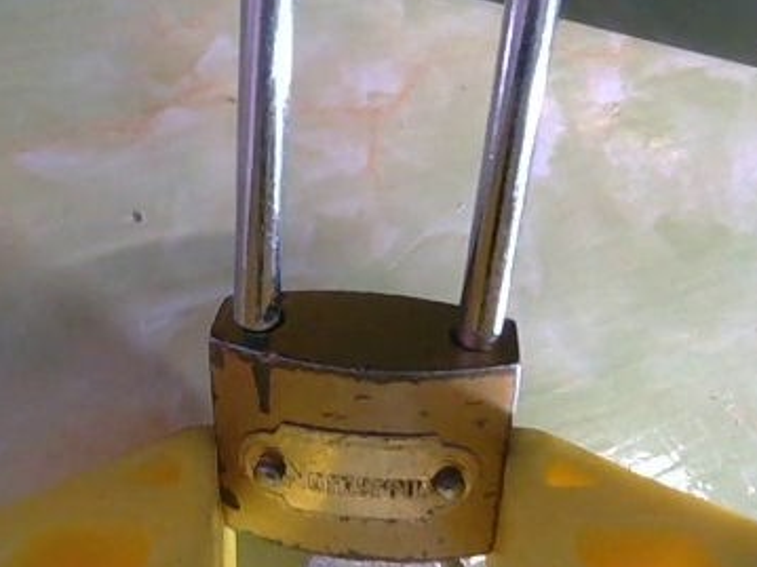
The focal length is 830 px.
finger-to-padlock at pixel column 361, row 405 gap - 20 mm
